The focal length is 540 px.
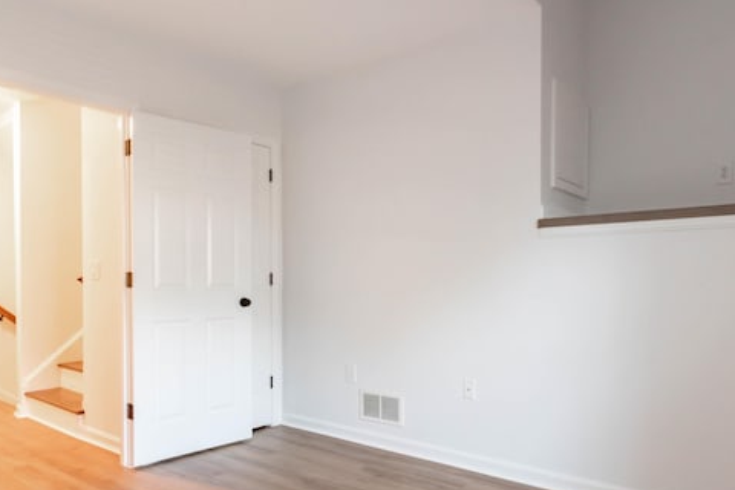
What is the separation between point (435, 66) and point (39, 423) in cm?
378

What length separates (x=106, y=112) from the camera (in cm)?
330

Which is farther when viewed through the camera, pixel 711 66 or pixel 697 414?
pixel 711 66

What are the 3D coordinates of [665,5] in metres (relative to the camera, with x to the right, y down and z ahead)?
(1.77, -1.42, 3.12)

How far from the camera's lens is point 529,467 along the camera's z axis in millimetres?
2780

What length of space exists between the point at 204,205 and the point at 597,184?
2486mm

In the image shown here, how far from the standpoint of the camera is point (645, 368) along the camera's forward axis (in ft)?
8.04

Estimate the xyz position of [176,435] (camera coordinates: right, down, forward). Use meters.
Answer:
(-1.13, 1.14, 3.32)

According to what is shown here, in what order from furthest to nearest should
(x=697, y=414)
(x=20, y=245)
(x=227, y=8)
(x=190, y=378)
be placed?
1. (x=20, y=245)
2. (x=190, y=378)
3. (x=227, y=8)
4. (x=697, y=414)

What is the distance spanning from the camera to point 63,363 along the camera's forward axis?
4.56 m

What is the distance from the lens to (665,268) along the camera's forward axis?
241 cm

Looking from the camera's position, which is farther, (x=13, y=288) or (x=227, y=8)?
(x=13, y=288)

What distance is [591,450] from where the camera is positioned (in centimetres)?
259

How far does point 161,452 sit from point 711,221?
3150 millimetres

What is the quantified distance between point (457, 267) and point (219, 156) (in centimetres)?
169

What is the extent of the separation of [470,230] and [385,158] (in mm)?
796

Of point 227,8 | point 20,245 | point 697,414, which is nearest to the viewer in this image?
point 697,414

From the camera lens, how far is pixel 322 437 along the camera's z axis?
12.0 feet

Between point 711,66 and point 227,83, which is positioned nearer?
point 711,66

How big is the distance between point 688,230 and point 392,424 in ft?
6.62

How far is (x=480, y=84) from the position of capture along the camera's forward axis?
303 cm

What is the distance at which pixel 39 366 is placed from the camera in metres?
4.51

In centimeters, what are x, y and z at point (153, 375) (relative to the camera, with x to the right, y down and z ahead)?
(-123, 76, 324)
